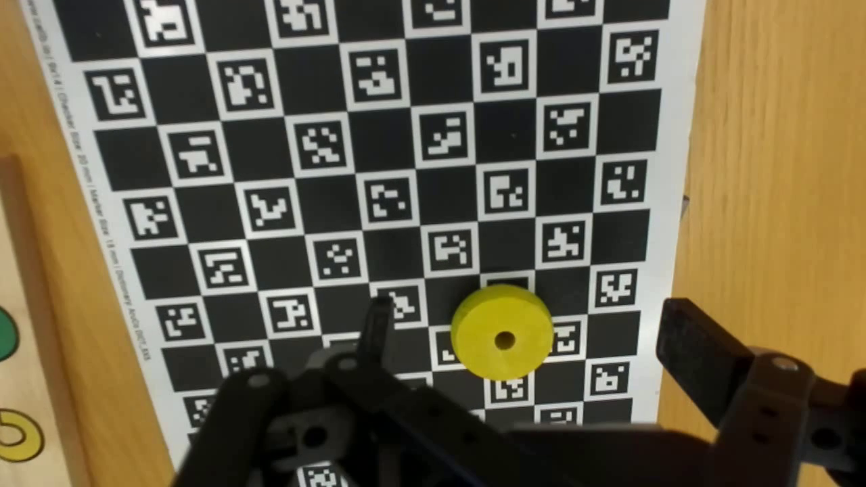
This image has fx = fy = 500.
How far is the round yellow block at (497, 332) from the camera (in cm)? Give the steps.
True size ≈ 3.6 cm
Edge pixels: (451, 332), (553, 332)
Size in pixels = 553 - 451 = 102 px
Depth = focal length × true size / size in pixels = 500 × 3.6 / 102 = 17.6 cm
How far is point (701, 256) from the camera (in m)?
0.193
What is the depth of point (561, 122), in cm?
16.0
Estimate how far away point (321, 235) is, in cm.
17.1
